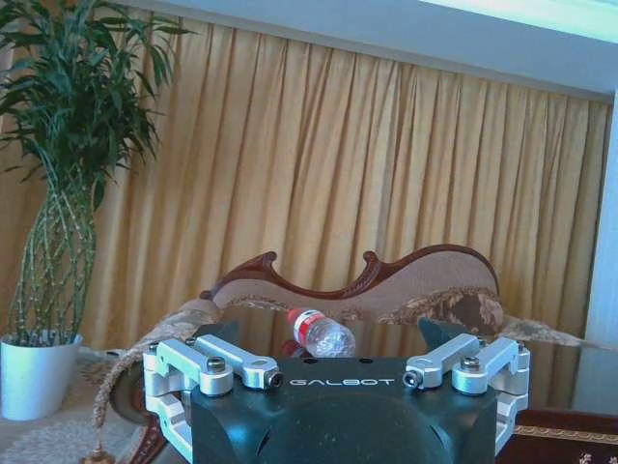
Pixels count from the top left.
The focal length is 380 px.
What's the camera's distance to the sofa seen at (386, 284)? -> 2.16 metres
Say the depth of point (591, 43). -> 2.07 metres
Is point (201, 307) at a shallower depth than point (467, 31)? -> yes
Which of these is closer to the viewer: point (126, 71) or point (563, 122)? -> point (126, 71)
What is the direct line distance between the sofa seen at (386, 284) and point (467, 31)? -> 1.50 metres
